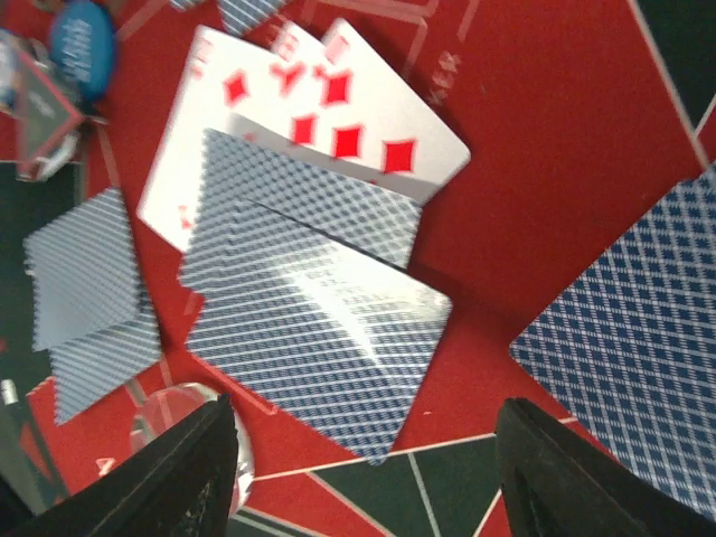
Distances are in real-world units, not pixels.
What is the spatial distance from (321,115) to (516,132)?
6.2 cm

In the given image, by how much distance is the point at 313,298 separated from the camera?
0.491ft

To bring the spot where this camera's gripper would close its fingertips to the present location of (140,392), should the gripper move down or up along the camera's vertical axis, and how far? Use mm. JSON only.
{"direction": "down", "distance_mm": 23}

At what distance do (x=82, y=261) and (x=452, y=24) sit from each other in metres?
0.196

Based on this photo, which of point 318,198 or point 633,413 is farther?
point 318,198

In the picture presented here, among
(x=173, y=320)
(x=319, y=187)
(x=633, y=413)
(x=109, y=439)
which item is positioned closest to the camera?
(x=633, y=413)

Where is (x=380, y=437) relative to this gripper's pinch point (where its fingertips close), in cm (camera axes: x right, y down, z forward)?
(0.6, 2.2, 4.7)

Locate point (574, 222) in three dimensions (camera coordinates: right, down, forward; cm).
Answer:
(6.0, -1.3, 11.8)

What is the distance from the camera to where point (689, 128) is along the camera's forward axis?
10.6 centimetres

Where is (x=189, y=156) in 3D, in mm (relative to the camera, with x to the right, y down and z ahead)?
(-67, -47, 179)

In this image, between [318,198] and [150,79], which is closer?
[318,198]

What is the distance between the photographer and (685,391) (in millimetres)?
106

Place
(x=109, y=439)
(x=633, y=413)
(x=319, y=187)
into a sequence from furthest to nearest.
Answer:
(x=109, y=439), (x=319, y=187), (x=633, y=413)

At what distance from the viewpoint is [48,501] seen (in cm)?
24.0

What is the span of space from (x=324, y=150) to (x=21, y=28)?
0.696 feet

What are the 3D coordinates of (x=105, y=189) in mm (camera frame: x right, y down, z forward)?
(-116, -38, 203)

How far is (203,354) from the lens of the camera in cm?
16.6

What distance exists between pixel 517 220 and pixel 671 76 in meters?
0.050

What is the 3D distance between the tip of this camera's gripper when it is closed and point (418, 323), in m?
0.045

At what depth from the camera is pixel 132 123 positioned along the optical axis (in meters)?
0.197

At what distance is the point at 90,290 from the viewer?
0.692ft

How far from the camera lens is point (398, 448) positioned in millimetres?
144

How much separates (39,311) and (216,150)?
155 millimetres

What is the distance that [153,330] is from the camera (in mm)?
190

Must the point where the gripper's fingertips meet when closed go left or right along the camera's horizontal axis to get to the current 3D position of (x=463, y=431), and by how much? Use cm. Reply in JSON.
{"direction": "right", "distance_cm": 3.1}

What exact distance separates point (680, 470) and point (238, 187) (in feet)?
0.507

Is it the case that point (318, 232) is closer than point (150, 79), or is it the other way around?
point (318, 232)
